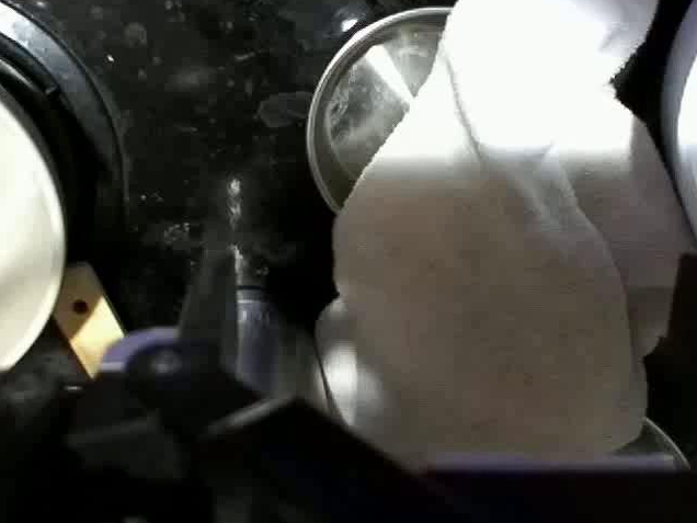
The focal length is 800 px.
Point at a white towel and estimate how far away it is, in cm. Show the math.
Pixel: (493, 309)
Edge pixels: (387, 137), (669, 178)
Apparent size = √((669 - 387)² + (178 - 137)²) = 285 px
Real size ≈ 11.9 cm
Distance = focal length × real size / apparent size = 800 × 11.9 / 285 = 33.4 cm
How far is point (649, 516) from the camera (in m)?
0.088
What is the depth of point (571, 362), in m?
0.337
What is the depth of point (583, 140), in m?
0.332
